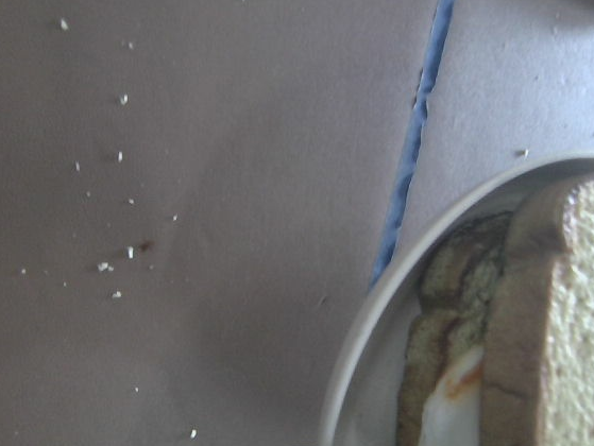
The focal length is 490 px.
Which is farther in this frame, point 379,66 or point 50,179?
point 379,66

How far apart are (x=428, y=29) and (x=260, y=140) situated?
101 mm

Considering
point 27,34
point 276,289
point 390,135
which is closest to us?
point 27,34

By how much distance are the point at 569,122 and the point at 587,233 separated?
17.2 centimetres

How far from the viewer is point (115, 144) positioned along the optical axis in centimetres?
16.8

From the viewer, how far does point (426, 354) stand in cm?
16.5

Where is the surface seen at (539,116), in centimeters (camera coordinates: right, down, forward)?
(13.4, -5.9, 27.5)

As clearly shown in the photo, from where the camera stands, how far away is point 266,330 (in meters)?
0.206

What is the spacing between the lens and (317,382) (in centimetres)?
22.2

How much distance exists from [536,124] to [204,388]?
0.221m

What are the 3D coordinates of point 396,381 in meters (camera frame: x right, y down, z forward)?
(0.035, 0.055, 0.175)

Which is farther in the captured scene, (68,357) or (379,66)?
(379,66)

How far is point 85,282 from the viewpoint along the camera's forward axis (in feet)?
0.555

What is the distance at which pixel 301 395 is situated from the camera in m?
0.219

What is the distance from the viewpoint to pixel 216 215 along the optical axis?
0.621 feet

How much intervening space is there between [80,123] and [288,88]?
0.080 m

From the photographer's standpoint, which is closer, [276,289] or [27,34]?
[27,34]

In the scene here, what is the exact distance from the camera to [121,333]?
177mm

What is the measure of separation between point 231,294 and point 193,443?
0.200 ft

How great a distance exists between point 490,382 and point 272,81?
0.428 ft

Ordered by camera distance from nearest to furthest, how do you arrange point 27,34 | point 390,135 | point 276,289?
1. point 27,34
2. point 276,289
3. point 390,135

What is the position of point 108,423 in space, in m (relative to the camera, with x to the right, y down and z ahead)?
(-0.068, 0.073, 0.179)

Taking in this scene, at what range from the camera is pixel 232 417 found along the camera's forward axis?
20.4 centimetres
